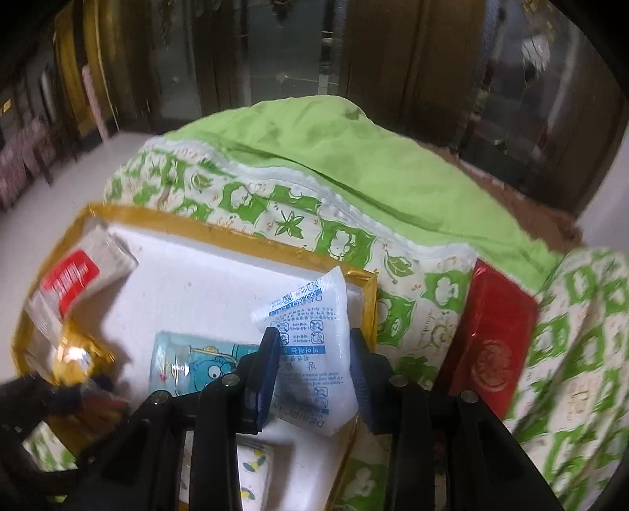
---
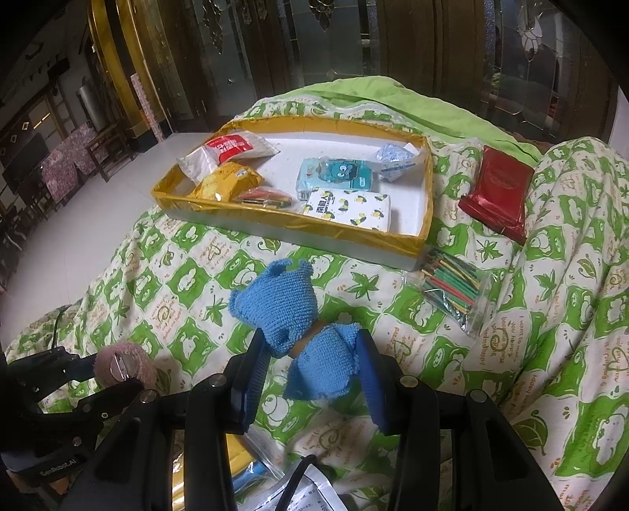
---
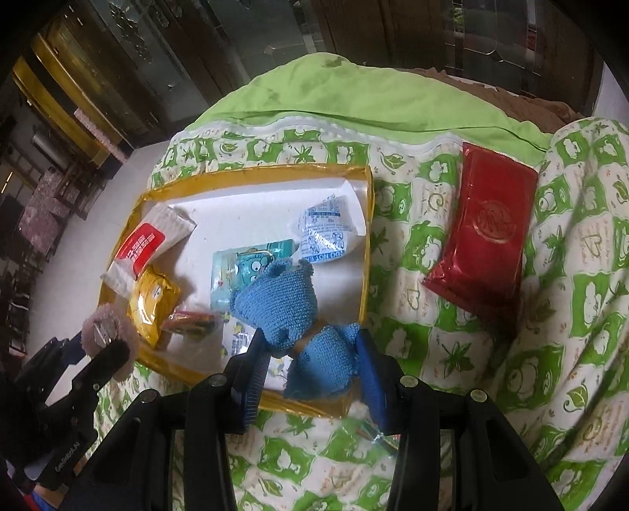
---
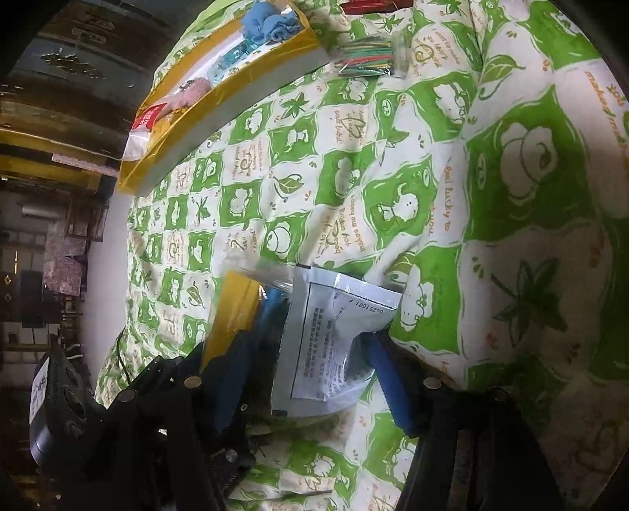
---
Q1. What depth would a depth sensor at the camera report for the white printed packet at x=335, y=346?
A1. Its depth is about 122 mm.

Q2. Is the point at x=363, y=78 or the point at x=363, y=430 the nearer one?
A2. The point at x=363, y=430 is closer.

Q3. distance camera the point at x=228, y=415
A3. Its depth is about 70 mm.

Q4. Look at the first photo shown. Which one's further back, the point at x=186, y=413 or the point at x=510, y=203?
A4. The point at x=510, y=203 is the more distant one.

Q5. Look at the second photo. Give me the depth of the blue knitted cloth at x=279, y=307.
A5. It's 109 mm away.

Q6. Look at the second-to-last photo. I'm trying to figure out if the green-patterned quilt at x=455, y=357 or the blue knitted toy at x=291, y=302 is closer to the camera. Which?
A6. Going with the blue knitted toy.

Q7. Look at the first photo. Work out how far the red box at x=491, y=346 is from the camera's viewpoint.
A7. Roughly 133 mm.

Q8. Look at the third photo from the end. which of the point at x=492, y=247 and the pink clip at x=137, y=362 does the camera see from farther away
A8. the point at x=492, y=247

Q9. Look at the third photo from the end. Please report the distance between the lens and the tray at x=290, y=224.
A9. Estimated at 186 mm.

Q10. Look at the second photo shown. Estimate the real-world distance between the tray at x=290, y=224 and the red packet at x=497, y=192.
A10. Roughly 224 mm.

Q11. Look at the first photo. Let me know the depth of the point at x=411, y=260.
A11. I'd estimate 180 mm.

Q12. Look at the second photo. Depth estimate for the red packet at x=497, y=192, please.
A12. It's 194 mm away.

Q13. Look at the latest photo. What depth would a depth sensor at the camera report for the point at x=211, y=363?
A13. 88 mm or so.

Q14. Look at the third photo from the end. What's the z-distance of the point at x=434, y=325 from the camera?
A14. Around 160 mm.

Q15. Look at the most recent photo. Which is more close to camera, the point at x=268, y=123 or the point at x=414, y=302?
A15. The point at x=414, y=302 is nearer.

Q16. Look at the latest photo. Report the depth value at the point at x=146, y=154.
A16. 188 mm or so.

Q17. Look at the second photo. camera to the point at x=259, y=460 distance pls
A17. 110 mm, roughly.

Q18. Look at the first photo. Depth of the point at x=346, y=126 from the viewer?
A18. The camera is 240 mm from the point at x=346, y=126.

